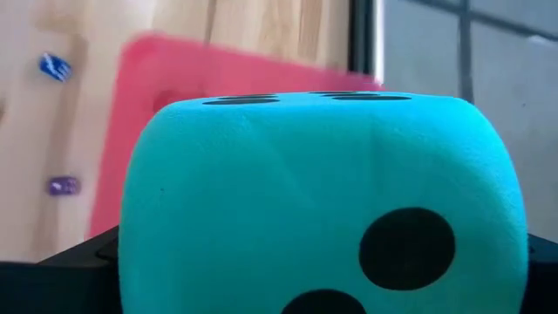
(1) How far to the left or right of where the gripper is pointing is the tiny purple die near column 63, row 184? A rough figure will do.
Solution: Around 0.16 metres left.
(2) What is the forward (approach-axis) distance from the jaw tips to the tiny purple die near column 63, row 184? A rough figure will do.
Solution: 0.08 metres from the fingertips.
(3) How far is it from the fingertips to the teal die near column 324, row 201? A rough figure will do.
Solution: About 0.06 metres straight-line.
